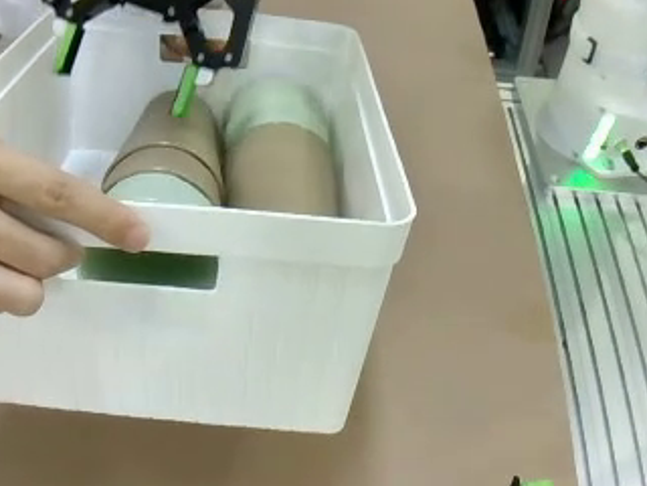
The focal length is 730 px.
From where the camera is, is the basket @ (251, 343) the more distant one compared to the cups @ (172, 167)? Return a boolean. false
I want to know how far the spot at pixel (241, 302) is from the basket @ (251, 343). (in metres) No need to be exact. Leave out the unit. 0.03
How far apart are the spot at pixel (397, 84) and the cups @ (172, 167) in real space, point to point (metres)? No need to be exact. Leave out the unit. 0.43
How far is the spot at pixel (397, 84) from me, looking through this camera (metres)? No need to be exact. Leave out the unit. 0.82
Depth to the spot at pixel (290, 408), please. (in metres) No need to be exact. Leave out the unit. 0.40
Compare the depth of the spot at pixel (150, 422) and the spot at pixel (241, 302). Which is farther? spot at pixel (150, 422)
